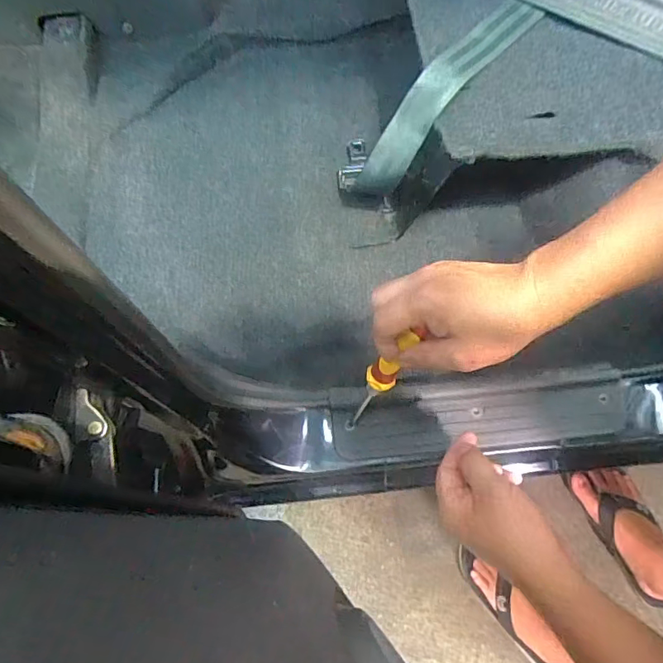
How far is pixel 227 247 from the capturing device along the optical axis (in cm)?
66.4

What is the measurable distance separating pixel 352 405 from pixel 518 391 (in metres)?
0.191

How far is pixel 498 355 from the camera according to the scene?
14.65 inches

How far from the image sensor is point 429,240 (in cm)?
65.0

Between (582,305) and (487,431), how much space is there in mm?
263

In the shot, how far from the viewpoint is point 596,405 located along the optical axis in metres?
0.571

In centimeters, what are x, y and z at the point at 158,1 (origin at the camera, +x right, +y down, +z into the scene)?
(-25.0, -47.6, 71.8)

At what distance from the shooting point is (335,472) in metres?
0.569

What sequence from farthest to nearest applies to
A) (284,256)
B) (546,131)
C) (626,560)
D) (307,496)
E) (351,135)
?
(626,560)
(351,135)
(284,256)
(307,496)
(546,131)

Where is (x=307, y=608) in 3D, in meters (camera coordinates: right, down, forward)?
(-0.015, 0.173, 0.310)

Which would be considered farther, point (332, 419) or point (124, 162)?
point (124, 162)

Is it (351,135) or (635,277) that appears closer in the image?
(635,277)

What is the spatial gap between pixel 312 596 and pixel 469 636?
0.734m

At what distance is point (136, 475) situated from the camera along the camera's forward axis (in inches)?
17.44

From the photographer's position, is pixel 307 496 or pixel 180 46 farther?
pixel 180 46

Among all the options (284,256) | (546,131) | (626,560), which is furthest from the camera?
(626,560)

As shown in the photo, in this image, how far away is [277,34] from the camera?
2.514 ft

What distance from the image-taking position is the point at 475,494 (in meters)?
0.412

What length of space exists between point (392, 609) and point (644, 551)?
0.446 meters

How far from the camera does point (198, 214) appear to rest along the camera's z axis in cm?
68.6

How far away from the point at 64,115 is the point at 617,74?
716 mm

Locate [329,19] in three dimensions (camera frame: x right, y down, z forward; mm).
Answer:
(-3, -482, 770)

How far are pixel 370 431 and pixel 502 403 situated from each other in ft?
0.507
